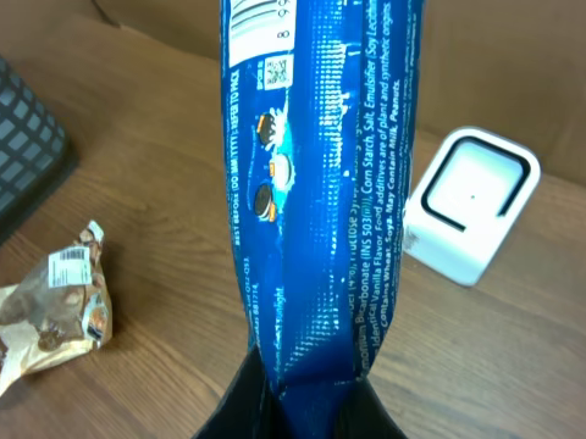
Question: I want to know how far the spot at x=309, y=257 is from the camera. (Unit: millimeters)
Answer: Roughly 67 millimeters.

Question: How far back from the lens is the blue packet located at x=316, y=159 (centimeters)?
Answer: Roughly 6.5 centimeters.

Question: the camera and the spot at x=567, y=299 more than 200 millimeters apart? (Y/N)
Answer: Y.

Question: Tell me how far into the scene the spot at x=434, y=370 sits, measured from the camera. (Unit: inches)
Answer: Roughly 14.4 inches.

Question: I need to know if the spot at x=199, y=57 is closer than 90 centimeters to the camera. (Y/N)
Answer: Y.

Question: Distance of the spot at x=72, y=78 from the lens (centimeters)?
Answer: Roughly 69.3 centimeters.

